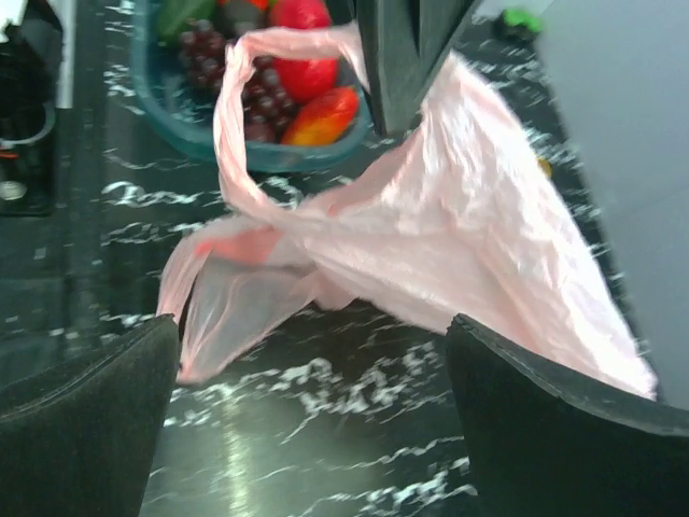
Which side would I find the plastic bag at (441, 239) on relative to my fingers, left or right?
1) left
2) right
2) right

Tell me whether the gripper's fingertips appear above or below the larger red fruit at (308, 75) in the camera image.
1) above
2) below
2) below

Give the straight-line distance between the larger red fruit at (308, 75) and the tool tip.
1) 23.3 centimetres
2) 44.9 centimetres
2) 44.9 centimetres

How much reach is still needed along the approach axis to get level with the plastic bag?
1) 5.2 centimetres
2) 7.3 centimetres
2) 7.3 centimetres

